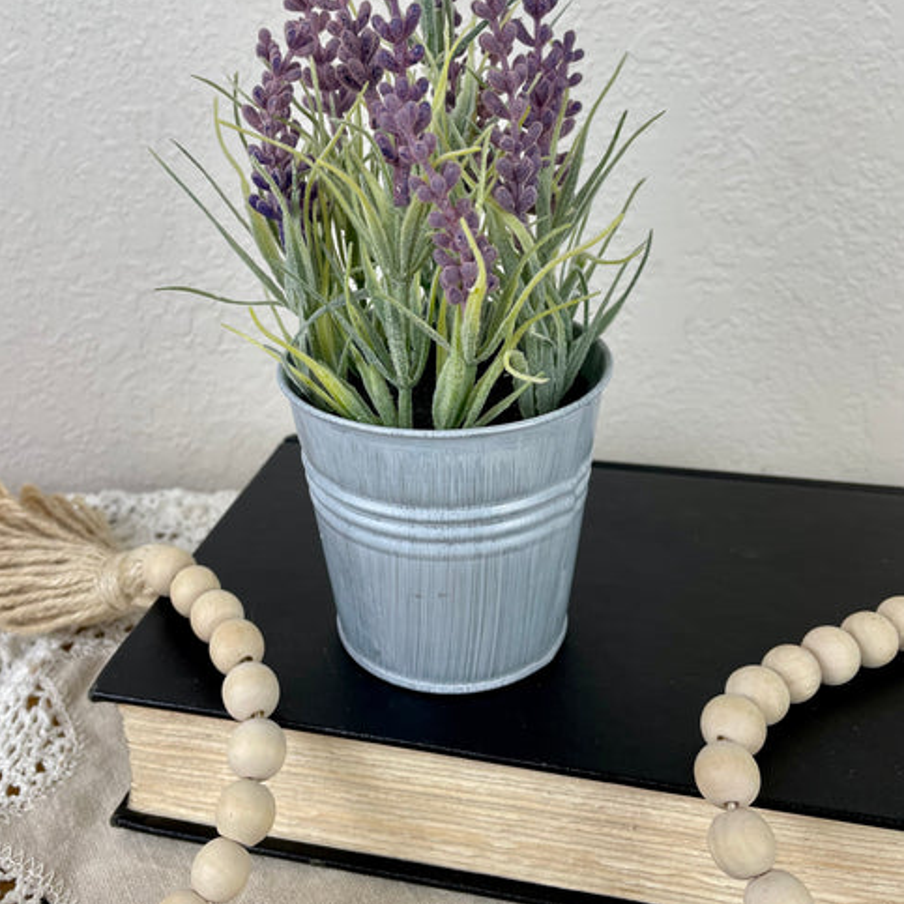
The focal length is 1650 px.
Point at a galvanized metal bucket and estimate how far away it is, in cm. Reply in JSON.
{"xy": [453, 538], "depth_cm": 43.8}
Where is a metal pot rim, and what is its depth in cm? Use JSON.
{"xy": [457, 429], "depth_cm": 42.6}
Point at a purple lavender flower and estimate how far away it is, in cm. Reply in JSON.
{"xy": [524, 79], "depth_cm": 41.6}
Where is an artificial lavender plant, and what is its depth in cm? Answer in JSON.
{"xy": [418, 174], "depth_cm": 41.4}
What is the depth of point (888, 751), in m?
0.439
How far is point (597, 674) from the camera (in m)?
0.472
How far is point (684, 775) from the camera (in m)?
0.431
